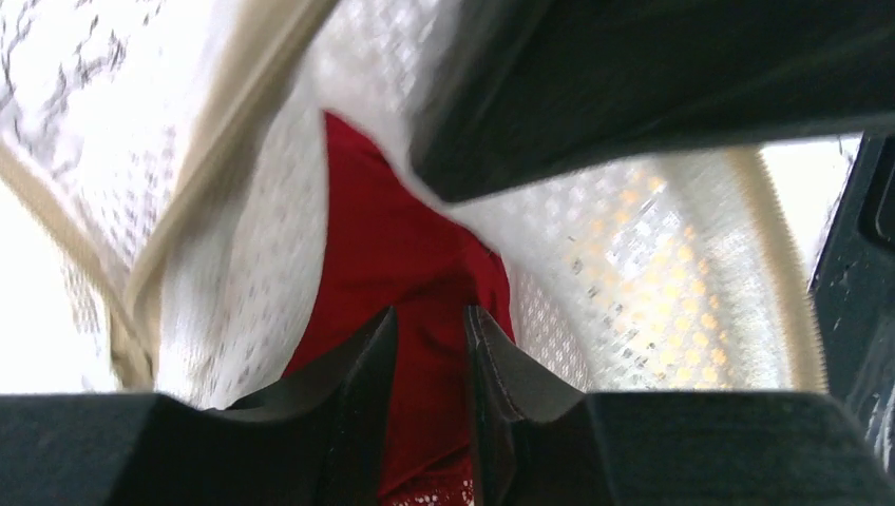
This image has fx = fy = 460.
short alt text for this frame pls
Gripper over red fabric and white mesh
Q: lateral offset of the spot at (406, 242) from the end effector's fingertips. Report lengths in centimetres. A rough figure will do.
1 cm left
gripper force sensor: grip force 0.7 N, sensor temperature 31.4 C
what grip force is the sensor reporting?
The grip force is 0.7 N.
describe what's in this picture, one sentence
Dark gripper fingers reach toward a piece of red fabric surrounded by white mesh material with beige trim, with a black object at the right edge.
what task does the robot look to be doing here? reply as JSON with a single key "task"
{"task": "handling red fabric in a white mesh bag"}
